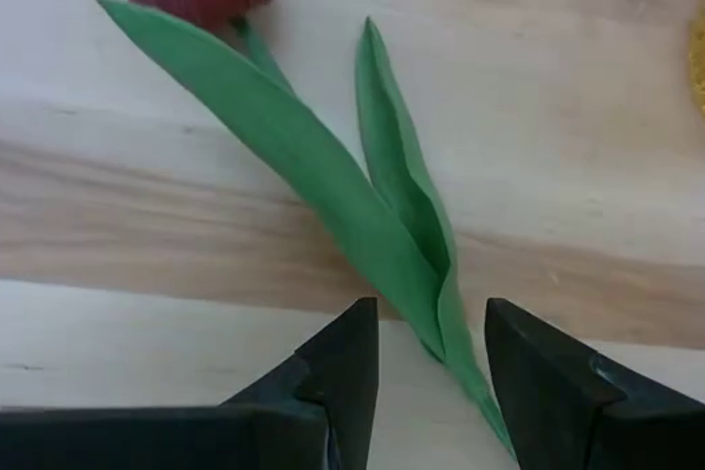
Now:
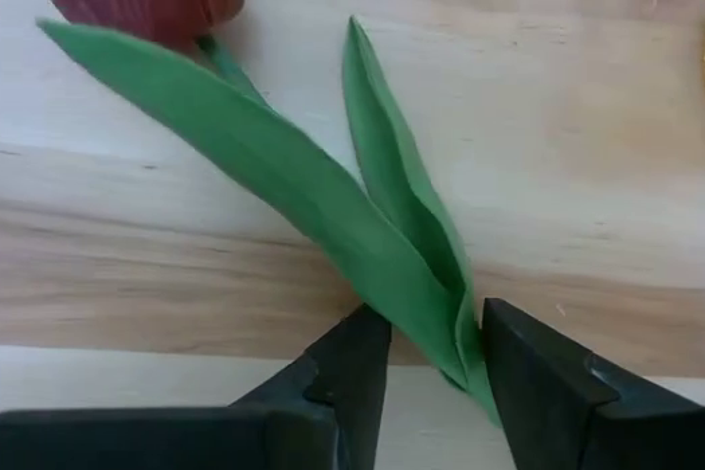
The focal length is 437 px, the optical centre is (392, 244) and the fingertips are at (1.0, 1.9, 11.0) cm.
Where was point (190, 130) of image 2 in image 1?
[216, 104]
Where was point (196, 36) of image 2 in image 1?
[232, 19]
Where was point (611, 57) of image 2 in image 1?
[605, 51]
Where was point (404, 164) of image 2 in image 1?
[404, 148]
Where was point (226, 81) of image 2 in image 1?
[252, 61]
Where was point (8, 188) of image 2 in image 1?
[62, 143]
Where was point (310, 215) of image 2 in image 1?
[315, 189]
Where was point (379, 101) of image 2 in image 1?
[385, 90]
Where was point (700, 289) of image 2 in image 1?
[683, 266]
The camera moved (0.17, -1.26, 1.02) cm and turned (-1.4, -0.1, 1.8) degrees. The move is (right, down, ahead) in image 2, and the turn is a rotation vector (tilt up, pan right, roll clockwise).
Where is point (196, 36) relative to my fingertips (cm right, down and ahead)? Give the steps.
Match in image 1: (232, 19)
Lens distortion: small
With the camera's turn undone = (232, 19) rotated by (1.4, 0.1, -1.8) degrees = (224, 11)
Parallax in x = 224 - 196 = 28 px
Pixels from centre = 224 - 392 = -168 px
Depth = (focal length × move right - pixels from centre × move ahead) / parallax = (437 × 0.17 - (-168) × 1.02) / 28 = (74.29 - (-171.36)) / 28 = 245.65 / 28 = 8.8 cm
Right of the camera = (x - centre x) × depth / focal length = (196 - 392) × 8.8 / 437 = -3.9 cm
Down from the camera = (y - centre y) × depth / focal length = (36 - 244) × 8.8 / 437 = -4.2 cm
Offset = (right, down, depth) - fingertips = (-3.9, -4.2, 8.8) - (1.0, 1.9, 11.0) = (-4.9, -6.1, -2.2) cm
Is that point where the fingertips would close? no
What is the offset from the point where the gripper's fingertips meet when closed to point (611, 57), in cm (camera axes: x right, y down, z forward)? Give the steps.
Match in image 1: (605, 51)
Lens distortion: small
With the camera's turn undone = (605, 51) rotated by (1.4, 0.1, -1.8) degrees = (602, 31)
Parallax in y = 31 - 57 = -26 px
Pixels from centre = 31 - 244 = -213 px
Depth = (focal length × move down - pixels from centre × move ahead) / parallax = (437 × (-1.26) - (-213) × 1.02) / (-26) = (-550.62 - (-217.26)) / (-26) = -333.36 / (-26) = 12.8 cm
Right of the camera = (x - centre x) × depth / focal length = (611 - 392) × 12.8 / 437 = 6.4 cm
Down from the camera = (y - centre y) × depth / focal length = (57 - 244) × 12.8 / 437 = -5.5 cm
Offset = (right, down, depth) - fingertips = (6.4, -5.5, 12.8) - (1.0, 1.9, 11.0) = (5.4, -7.4, 1.8) cm
Is that point where the fingertips would close? no
